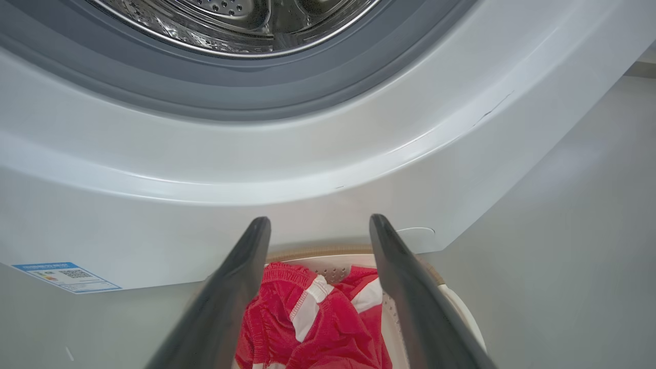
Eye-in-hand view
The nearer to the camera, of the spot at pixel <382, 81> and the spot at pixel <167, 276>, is the spot at pixel <382, 81>.
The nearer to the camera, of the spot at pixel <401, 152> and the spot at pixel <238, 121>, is the spot at pixel <238, 121>.
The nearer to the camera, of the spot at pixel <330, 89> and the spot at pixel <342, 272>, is the spot at pixel <330, 89>.
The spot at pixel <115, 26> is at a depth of 0.176m.
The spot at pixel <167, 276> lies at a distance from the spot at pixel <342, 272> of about 0.250m.
